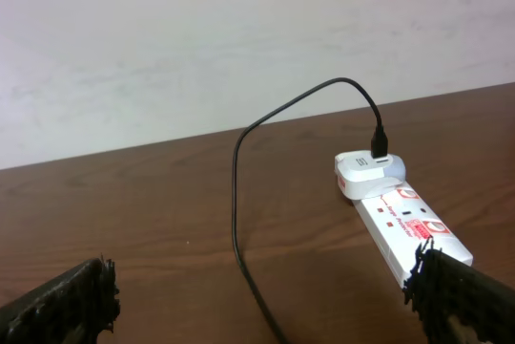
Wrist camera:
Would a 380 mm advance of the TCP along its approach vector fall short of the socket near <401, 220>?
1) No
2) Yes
1)
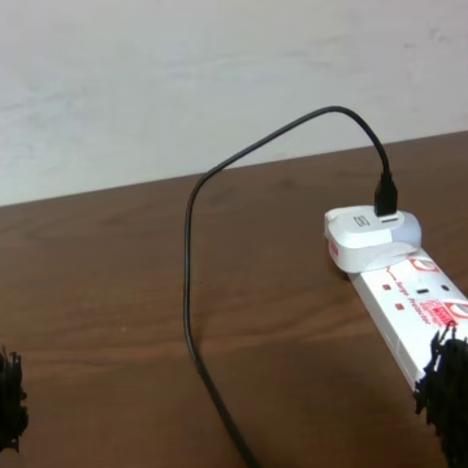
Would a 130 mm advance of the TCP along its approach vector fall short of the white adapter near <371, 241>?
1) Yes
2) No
1)
